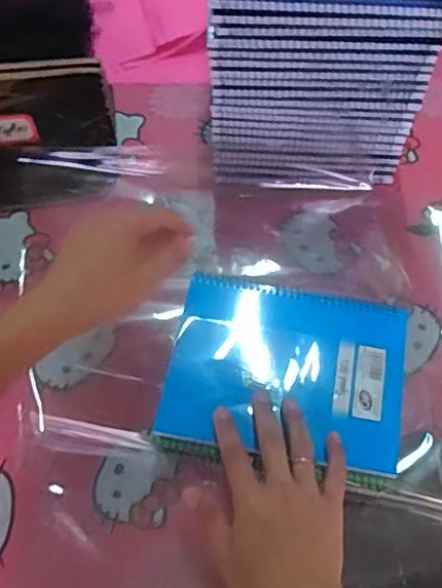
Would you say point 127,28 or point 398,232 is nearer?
point 398,232

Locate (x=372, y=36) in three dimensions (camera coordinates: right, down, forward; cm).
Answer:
(12.8, -21.9, 49.7)

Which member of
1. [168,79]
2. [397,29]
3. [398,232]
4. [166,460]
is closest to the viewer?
[397,29]

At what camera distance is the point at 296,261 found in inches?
24.62

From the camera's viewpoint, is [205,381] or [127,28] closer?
[205,381]

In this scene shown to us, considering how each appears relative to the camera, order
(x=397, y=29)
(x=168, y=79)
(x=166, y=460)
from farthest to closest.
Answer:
(x=168, y=79)
(x=166, y=460)
(x=397, y=29)

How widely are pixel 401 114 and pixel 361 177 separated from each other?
9.6cm

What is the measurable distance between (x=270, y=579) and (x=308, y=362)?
17.4cm

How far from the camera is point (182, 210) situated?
66.3 centimetres

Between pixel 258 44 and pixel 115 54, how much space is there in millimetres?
302

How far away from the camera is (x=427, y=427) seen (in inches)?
22.02

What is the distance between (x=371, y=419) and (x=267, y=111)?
0.303 metres

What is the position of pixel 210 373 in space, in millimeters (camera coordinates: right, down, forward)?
(-8, 66, 511)

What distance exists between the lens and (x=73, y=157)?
67.5cm

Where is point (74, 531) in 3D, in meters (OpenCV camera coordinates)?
(-0.122, 0.199, 0.530)

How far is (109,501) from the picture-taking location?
53.9cm

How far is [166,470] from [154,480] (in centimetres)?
1.3

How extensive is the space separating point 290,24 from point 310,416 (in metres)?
0.324

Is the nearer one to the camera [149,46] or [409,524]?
[409,524]

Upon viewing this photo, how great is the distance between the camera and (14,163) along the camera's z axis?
2.285ft

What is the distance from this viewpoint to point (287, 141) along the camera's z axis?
618 millimetres

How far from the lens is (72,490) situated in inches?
21.28

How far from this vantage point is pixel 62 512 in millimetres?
535
